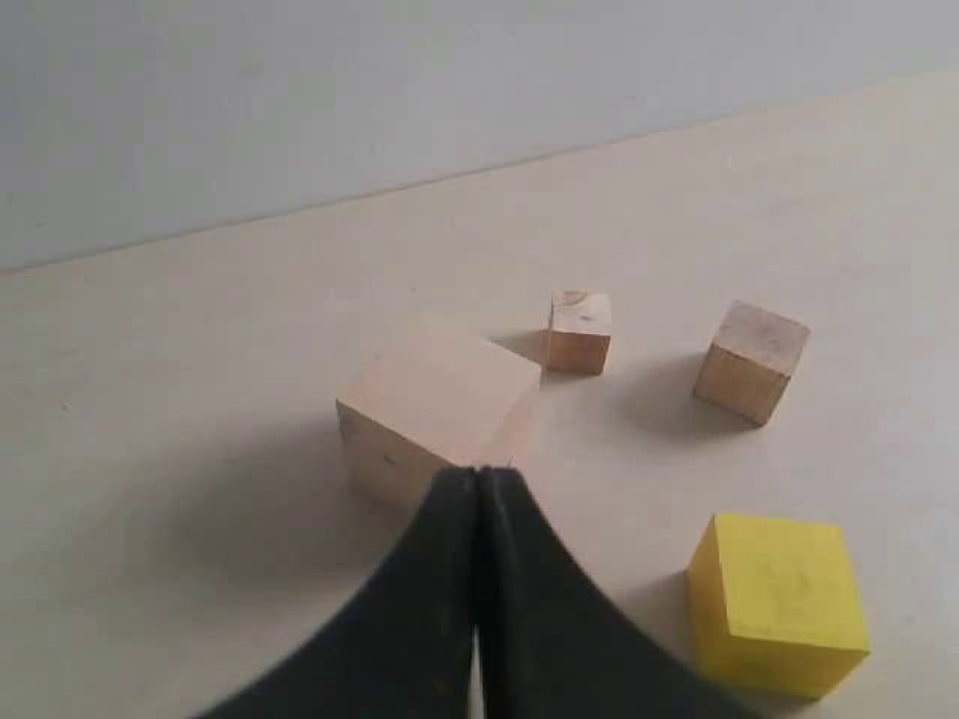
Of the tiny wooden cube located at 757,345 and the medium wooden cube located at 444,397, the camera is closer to the medium wooden cube.
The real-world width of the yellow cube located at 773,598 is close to eight centimetres.
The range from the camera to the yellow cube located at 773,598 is thirty-three centimetres.
